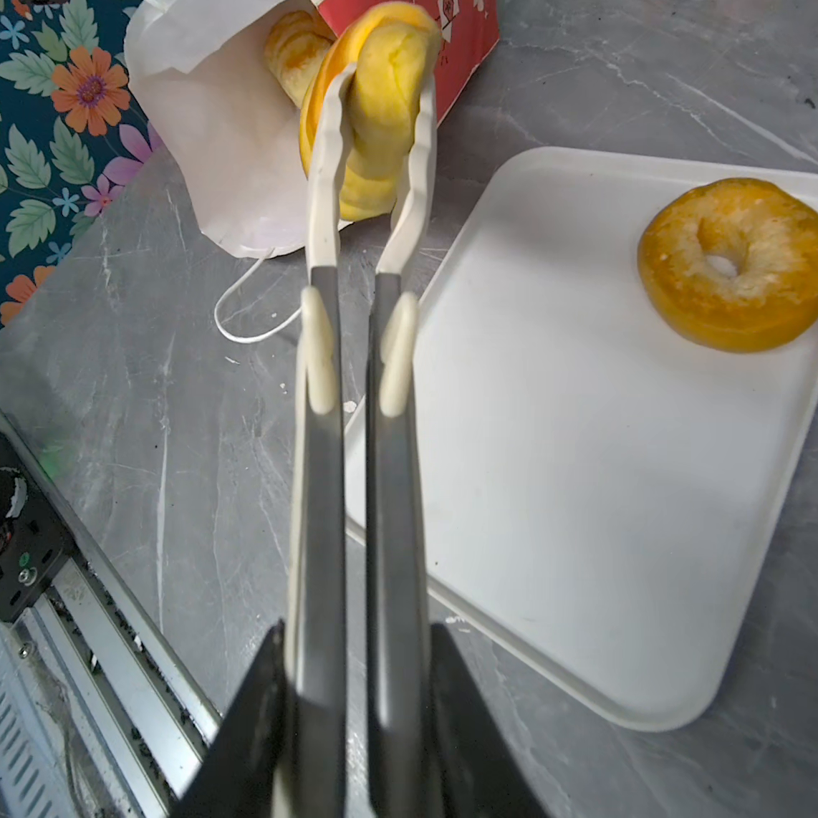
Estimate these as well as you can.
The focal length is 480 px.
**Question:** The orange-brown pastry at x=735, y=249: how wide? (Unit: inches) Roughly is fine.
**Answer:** 4 in

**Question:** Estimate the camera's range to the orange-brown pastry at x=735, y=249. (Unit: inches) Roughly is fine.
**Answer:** 11 in

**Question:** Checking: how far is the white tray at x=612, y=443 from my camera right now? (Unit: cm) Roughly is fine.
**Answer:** 27 cm

